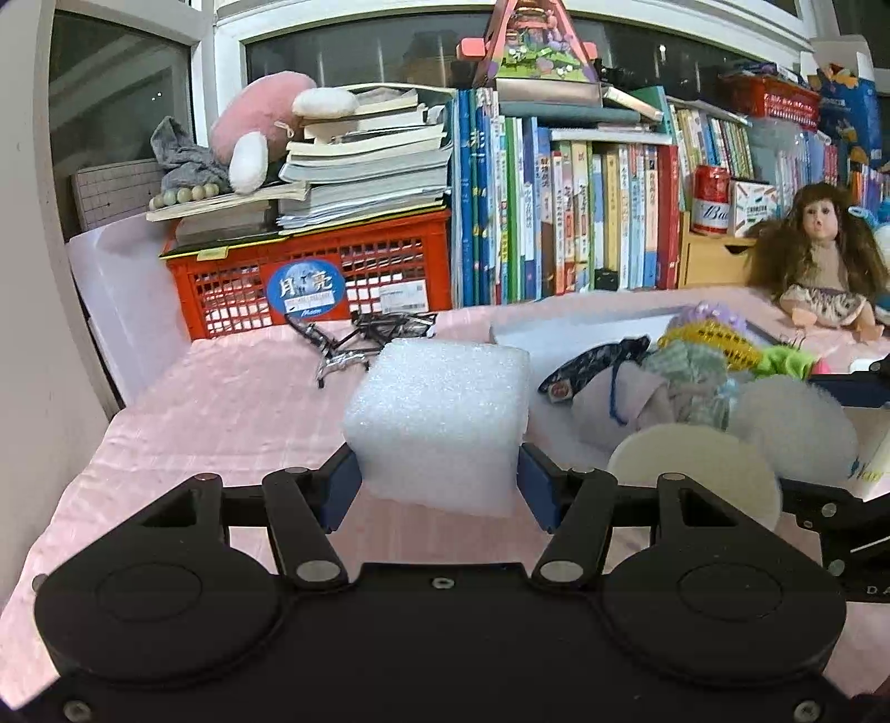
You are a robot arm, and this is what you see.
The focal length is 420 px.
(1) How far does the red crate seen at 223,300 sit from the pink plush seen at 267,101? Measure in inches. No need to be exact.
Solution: About 11 in.
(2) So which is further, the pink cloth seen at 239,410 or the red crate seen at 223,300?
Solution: The red crate.
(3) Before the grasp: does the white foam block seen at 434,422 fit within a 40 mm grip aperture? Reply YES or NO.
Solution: NO.
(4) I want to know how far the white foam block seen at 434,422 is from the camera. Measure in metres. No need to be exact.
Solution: About 0.14 m.
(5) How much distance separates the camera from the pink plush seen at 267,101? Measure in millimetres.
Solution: About 406 mm.
